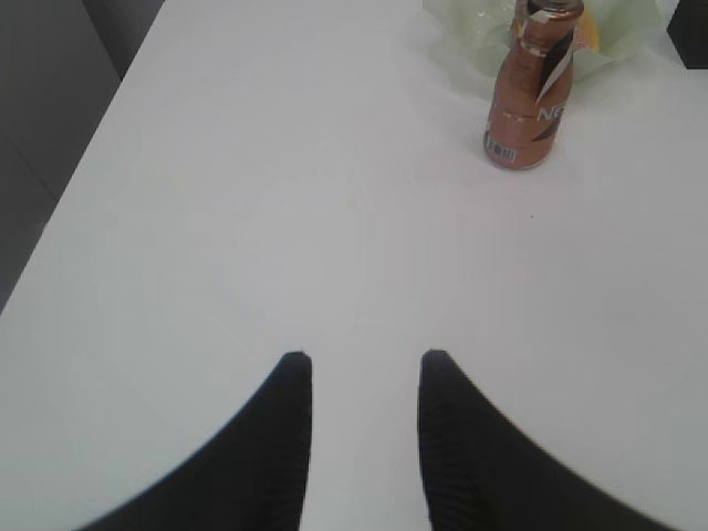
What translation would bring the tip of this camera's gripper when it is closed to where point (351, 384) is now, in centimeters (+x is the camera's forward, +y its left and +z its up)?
(25.2, 0.5, -6.2)

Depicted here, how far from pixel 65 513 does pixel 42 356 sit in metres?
0.12

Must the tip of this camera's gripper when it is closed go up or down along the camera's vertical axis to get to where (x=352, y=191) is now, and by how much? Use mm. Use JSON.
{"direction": "up", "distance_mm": 80}

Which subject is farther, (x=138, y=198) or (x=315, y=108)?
(x=315, y=108)

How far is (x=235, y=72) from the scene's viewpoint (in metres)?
0.59

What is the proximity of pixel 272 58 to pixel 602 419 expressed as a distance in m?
0.47

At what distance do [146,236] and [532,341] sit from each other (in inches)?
12.47

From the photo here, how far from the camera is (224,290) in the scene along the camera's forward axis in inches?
16.59

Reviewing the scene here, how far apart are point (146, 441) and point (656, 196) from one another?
1.423 ft

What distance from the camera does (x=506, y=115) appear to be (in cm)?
44.2

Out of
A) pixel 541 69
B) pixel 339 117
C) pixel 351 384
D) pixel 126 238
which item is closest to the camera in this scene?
pixel 351 384

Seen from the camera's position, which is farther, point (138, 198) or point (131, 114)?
point (131, 114)

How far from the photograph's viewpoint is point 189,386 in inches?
14.82

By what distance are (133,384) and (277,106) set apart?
302 mm

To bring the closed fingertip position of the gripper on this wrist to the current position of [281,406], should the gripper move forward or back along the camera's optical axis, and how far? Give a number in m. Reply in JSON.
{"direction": "back", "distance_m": 0.028}

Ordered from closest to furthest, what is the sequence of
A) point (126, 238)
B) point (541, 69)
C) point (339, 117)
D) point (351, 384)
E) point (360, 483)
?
point (360, 483) → point (351, 384) → point (541, 69) → point (126, 238) → point (339, 117)

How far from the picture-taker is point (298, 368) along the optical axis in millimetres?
107

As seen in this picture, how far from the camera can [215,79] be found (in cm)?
58.1

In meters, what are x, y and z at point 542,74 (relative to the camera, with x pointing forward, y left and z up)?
(0.406, -0.138, 0.128)

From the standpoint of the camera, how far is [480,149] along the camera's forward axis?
0.50m

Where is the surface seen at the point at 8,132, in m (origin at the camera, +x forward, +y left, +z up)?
(0.723, 0.457, 0.151)

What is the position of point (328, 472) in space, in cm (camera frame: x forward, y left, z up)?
(33.9, 1.7, -14.0)

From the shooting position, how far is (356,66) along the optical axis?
58.4 centimetres

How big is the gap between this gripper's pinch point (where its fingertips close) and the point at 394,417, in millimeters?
251

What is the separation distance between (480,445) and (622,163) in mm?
467

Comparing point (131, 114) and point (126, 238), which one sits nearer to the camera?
point (126, 238)

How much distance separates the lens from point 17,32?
0.71m
